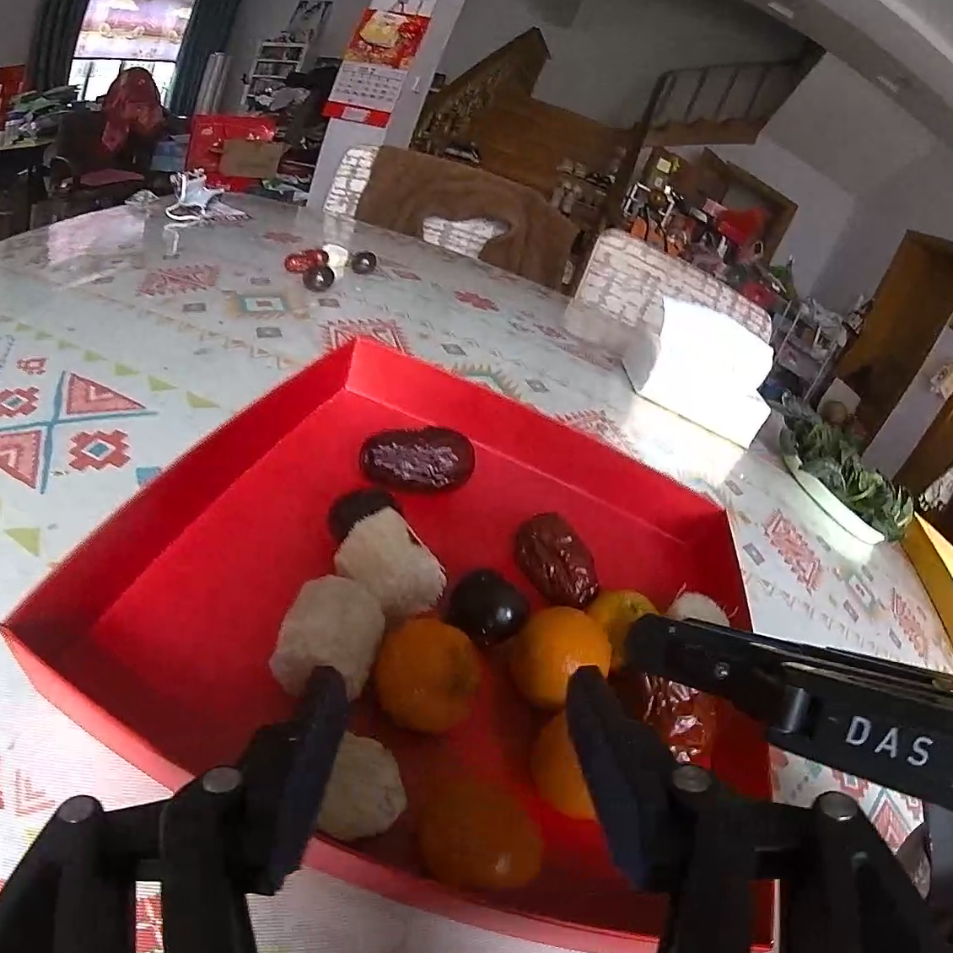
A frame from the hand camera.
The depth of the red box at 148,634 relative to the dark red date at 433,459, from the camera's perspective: closer.
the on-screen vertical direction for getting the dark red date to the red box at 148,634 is down
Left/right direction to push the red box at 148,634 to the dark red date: right.
